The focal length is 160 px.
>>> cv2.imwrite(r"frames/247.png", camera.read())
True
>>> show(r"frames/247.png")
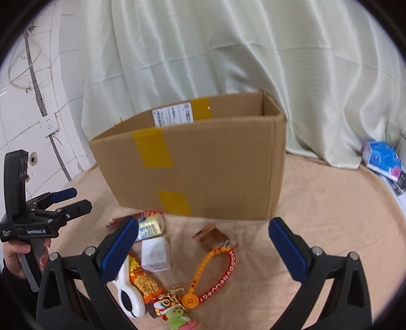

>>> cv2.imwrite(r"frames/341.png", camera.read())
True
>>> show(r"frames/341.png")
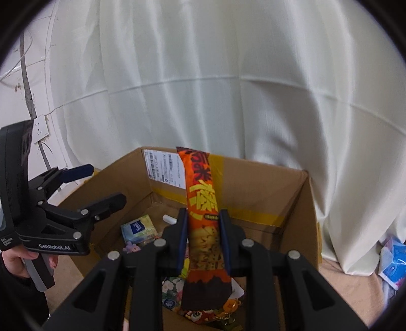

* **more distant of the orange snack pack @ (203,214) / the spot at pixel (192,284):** The orange snack pack @ (203,214).
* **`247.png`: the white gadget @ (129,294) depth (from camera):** 12.3 cm.
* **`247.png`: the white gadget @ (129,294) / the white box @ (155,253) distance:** 7.0 cm.
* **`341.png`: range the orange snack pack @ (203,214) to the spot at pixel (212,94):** 19.0 cm.
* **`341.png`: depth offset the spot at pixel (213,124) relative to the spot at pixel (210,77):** 4.3 cm.
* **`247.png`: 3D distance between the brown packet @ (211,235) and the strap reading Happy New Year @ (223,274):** 5.9 cm.
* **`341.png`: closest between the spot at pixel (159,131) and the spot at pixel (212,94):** The spot at pixel (212,94).
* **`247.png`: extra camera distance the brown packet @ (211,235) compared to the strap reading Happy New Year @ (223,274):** 4.8 cm.
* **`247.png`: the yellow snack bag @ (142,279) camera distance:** 14.9 cm.
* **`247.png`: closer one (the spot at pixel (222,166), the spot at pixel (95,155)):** The spot at pixel (222,166).
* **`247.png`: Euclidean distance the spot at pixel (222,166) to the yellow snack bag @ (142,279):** 17.4 cm.
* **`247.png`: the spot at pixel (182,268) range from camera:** 17.8 cm.
